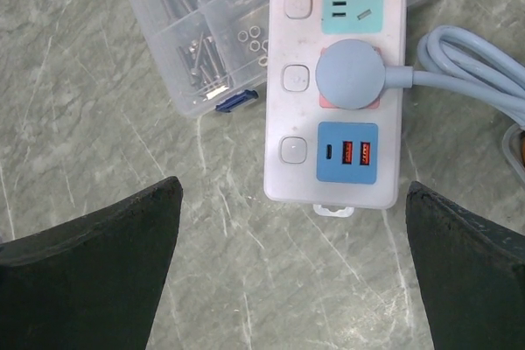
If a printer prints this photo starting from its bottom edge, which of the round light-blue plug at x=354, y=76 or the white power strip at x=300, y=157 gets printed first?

The white power strip

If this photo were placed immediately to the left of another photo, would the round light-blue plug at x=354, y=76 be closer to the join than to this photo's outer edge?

Yes

